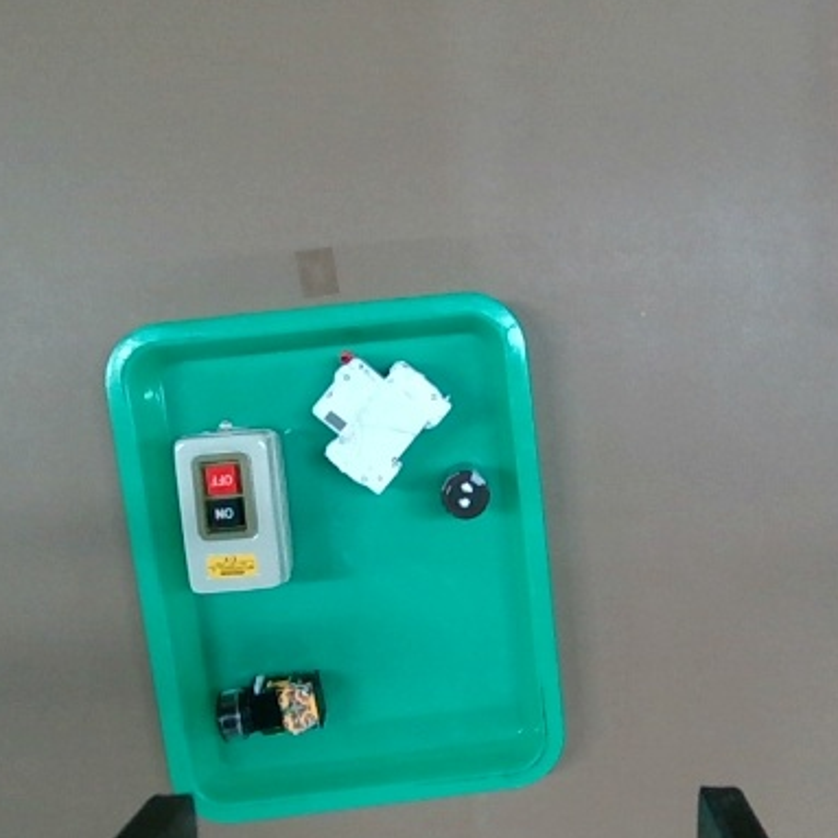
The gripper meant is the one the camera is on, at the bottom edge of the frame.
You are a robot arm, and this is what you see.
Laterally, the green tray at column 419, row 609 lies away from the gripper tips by 2 inches to the left.
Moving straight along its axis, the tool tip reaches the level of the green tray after 16 inches.
